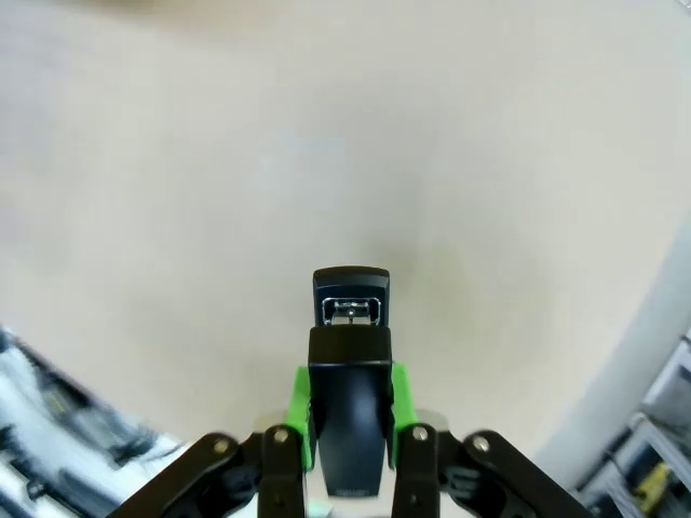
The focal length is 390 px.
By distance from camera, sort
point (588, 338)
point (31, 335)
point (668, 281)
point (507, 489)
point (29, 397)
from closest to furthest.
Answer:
1. point (507, 489)
2. point (588, 338)
3. point (31, 335)
4. point (29, 397)
5. point (668, 281)

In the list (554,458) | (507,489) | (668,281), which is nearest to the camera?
(507,489)

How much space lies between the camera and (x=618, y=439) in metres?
1.359

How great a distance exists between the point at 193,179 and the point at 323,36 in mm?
134

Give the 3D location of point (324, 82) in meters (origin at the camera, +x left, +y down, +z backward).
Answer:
(0.013, -0.121, -0.237)

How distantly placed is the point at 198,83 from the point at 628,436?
1953 millimetres

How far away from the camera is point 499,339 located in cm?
28.6

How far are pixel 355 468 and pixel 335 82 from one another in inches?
8.72

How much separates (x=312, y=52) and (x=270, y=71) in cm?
3.1

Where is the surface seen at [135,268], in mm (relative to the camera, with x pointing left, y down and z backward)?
(167, 0, -283)

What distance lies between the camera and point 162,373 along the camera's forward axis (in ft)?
1.019

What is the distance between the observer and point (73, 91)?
241mm

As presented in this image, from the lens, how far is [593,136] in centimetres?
23.6

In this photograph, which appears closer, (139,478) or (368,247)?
(368,247)

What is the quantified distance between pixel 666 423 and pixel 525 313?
183.4 centimetres

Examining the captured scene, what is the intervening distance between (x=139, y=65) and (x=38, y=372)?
0.512 meters

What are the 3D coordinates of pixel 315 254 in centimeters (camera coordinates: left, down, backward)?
(2.0, -1.0, -27.2)

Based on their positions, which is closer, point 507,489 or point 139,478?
point 507,489

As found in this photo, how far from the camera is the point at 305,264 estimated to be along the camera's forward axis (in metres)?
0.275

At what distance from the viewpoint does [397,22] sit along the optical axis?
0.221 meters

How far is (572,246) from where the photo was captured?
26.2 centimetres

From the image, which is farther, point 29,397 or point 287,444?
point 29,397

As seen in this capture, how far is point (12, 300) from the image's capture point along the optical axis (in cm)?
30.3
